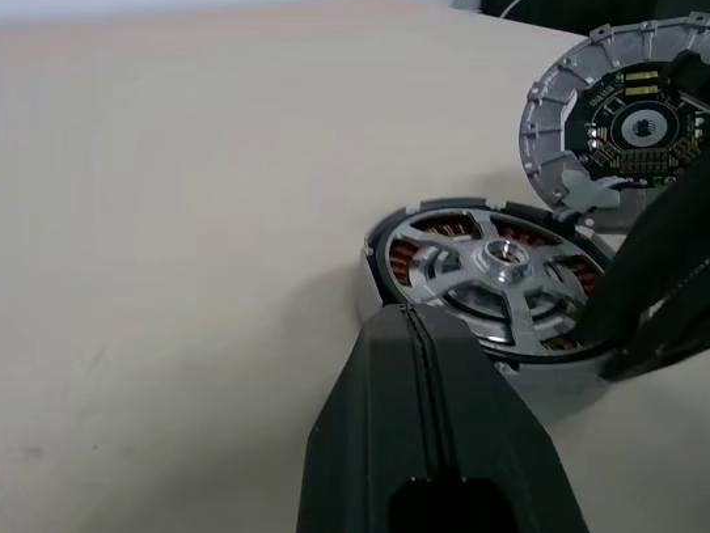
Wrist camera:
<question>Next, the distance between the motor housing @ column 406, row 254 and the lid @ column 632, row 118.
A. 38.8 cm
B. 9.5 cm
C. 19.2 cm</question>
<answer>B</answer>
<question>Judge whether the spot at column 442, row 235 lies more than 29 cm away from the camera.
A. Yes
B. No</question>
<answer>B</answer>
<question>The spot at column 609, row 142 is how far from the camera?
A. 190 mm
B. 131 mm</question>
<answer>A</answer>
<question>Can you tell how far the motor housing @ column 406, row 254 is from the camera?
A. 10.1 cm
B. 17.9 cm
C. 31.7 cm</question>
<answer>B</answer>
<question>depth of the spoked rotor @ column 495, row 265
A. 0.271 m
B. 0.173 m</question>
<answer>B</answer>
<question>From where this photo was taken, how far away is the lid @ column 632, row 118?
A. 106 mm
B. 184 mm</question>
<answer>B</answer>
